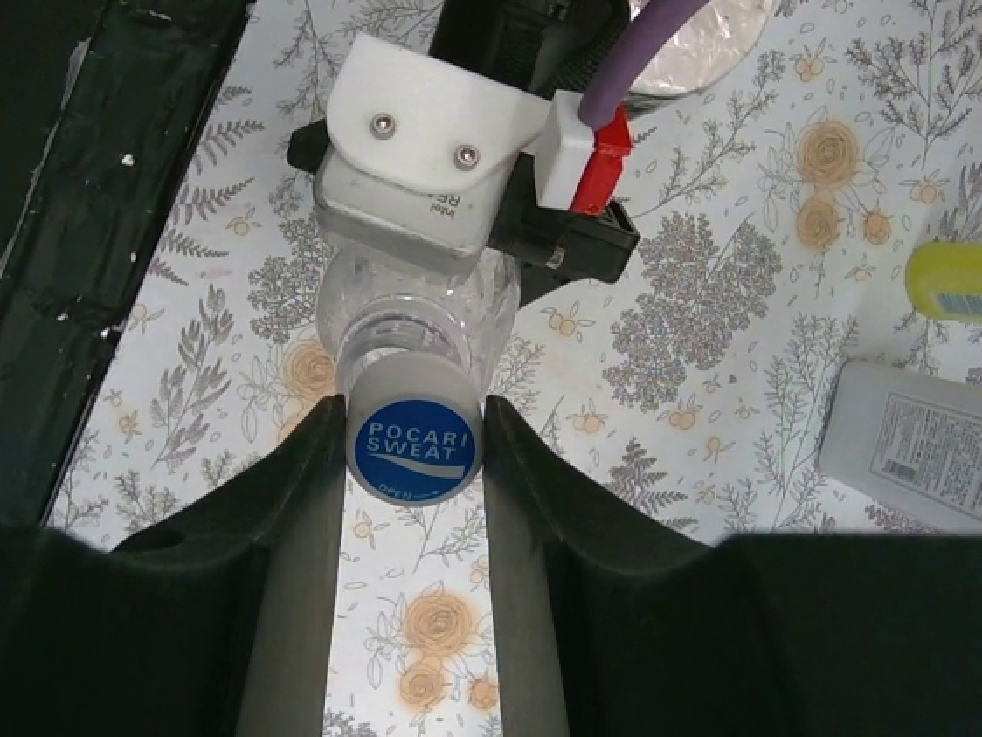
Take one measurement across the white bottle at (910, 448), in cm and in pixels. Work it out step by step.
Physical span ≈ 7.1 cm
Edge pixels: (897, 507), (928, 377)
Span in pixels = √((928 - 897)² + (507 - 377)²) = 134 px
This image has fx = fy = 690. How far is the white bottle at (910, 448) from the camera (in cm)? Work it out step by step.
Depth = focal length × physical span / span in pixels = 690 × 7.1 / 134 = 36.6 cm
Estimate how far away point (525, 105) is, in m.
0.16
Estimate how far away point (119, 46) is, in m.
0.36
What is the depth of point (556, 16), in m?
0.20
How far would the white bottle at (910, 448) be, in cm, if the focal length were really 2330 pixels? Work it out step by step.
Depth = focal length × physical span / span in pixels = 2330 × 7.1 / 134 = 123.5 cm
